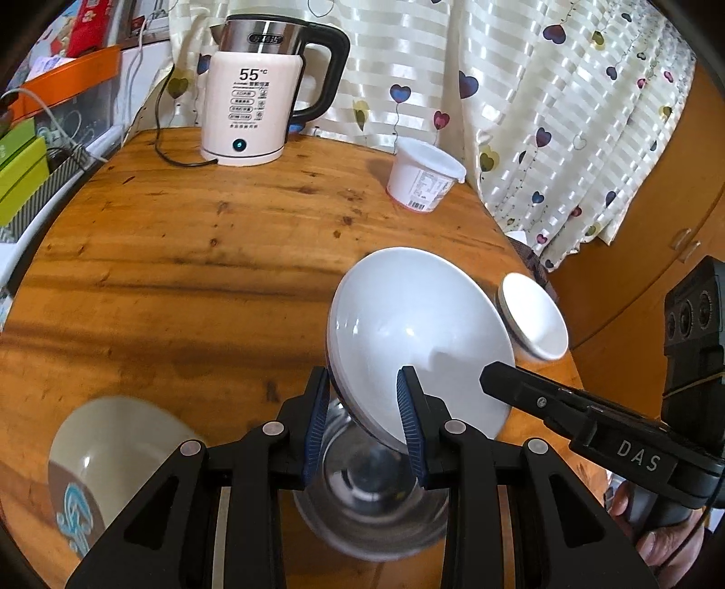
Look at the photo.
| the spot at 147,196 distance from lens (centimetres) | 26.3 |
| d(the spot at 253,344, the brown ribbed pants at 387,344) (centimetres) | not in frame |
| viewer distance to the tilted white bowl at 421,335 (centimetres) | 17.5 |
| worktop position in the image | 181,253 |
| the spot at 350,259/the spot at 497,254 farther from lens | spot at 497,254 |
